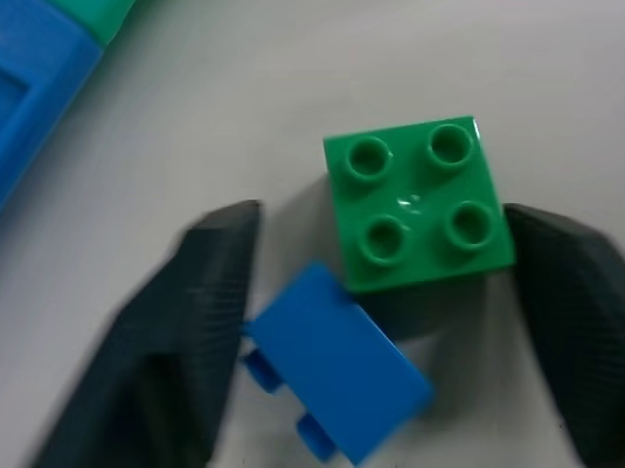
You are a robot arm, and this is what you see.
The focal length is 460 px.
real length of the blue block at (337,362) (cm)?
about 3.2 cm
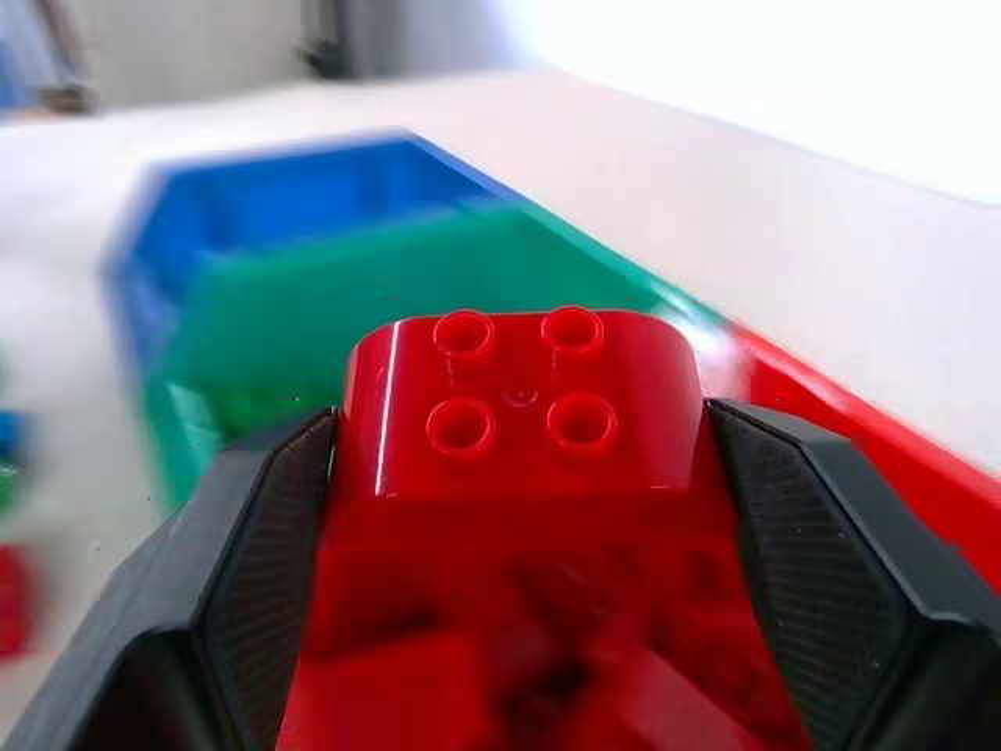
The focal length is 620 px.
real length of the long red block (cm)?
about 5.5 cm
